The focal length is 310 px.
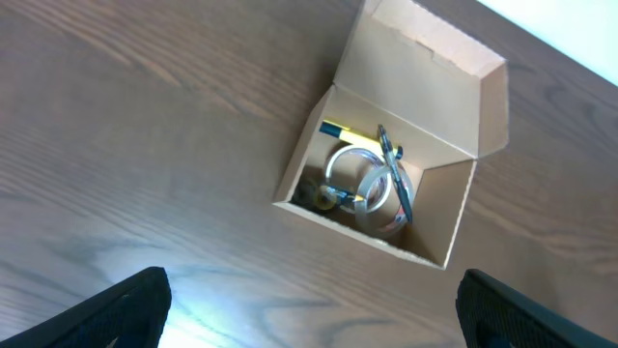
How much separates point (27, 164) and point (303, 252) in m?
0.32

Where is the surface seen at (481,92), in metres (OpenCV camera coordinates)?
(0.222, -0.107, 0.409)

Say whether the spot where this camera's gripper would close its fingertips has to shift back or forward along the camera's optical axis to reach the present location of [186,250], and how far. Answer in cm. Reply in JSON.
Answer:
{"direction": "forward", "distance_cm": 26.9}

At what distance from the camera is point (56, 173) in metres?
0.34

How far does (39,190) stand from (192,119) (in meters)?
0.18

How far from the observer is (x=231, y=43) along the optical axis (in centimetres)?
40.4

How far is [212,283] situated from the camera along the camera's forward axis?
367mm

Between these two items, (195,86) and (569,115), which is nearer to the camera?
(195,86)

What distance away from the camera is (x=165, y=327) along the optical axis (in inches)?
13.77

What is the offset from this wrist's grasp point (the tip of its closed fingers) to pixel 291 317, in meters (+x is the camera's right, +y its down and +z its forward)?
(-0.025, 0.143, 0.291)

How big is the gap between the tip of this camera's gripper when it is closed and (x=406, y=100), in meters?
0.31

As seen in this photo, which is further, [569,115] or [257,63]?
[569,115]

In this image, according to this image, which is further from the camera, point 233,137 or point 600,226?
point 600,226

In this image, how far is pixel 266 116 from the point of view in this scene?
1.331ft

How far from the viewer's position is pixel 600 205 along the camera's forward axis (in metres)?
0.54

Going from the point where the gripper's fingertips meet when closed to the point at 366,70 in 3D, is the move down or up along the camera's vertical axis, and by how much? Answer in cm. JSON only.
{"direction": "up", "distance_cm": 15.0}

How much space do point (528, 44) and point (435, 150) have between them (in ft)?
1.10

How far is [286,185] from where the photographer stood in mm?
349

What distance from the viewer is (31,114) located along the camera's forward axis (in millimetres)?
339

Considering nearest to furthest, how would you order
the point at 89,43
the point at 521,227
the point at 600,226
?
the point at 89,43
the point at 521,227
the point at 600,226

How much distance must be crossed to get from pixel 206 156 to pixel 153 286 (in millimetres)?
311

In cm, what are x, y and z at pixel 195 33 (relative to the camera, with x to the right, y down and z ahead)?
(-14.7, -17.8, 39.4)

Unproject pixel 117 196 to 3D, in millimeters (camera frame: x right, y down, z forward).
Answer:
(-220, 25, 352)

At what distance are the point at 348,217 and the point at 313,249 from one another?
63 millimetres

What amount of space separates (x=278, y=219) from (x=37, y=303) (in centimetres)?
26.5

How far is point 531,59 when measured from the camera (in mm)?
535

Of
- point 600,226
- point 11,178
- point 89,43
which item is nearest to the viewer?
point 11,178
